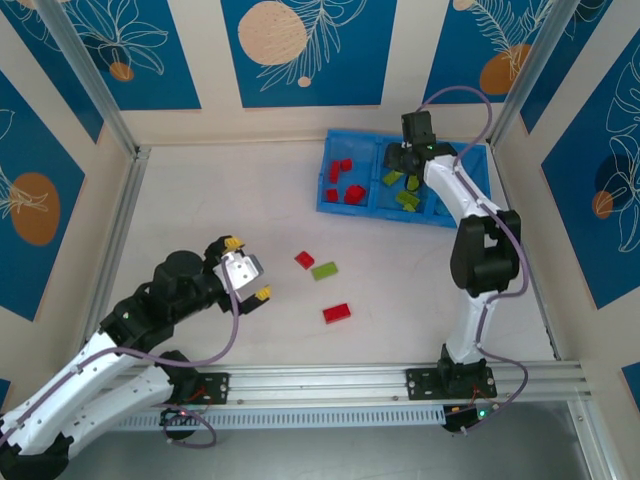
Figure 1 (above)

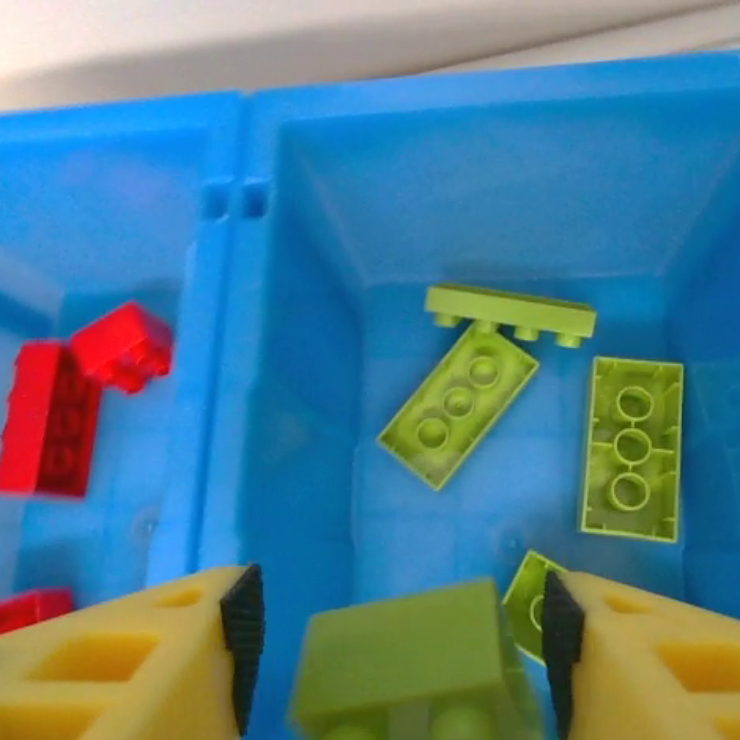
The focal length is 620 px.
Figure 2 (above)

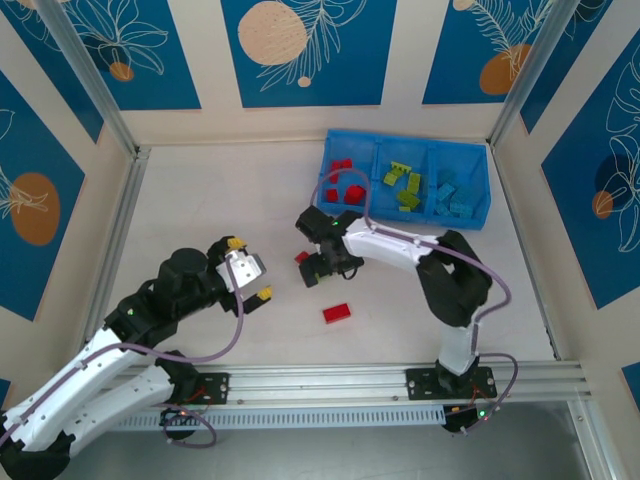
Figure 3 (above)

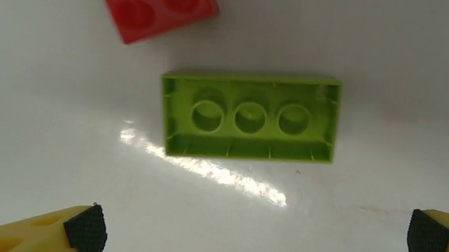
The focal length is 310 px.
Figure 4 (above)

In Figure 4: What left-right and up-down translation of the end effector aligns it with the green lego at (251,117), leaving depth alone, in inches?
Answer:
In the wrist camera view, aligning the jaws with the green lego at (251,117) takes a move of 0.1 inches left and 0.7 inches up.
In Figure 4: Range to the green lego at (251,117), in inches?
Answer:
Seen from the camera, the green lego at (251,117) lies at a depth of 4.6 inches.
